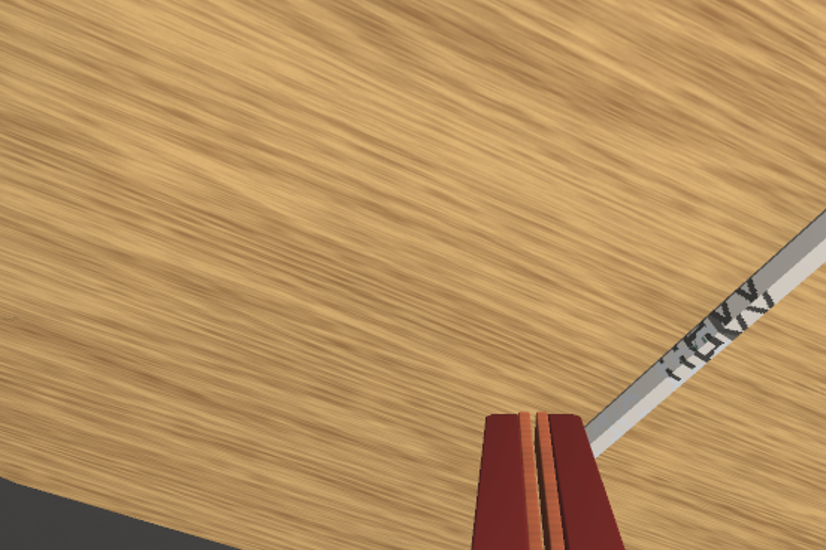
What is the remaining forward travel for the fingers to reach the pencil in inches? 1.4
How far must the end effector travel sideways and vertically to aim directly at point (136,36) in inches? Positive means left and up. +3.0, +2.3
How long is a straight line from the fingertips to point (127,413) in inches? 5.1
Please say if the pencil is on the left or right of the tool. right
whats the distance gripper tips -> point (380,18)
Give it in inches. 3.2
How far does the hand need to go straight ahead to be even with point (136,36) in inches? 1.8
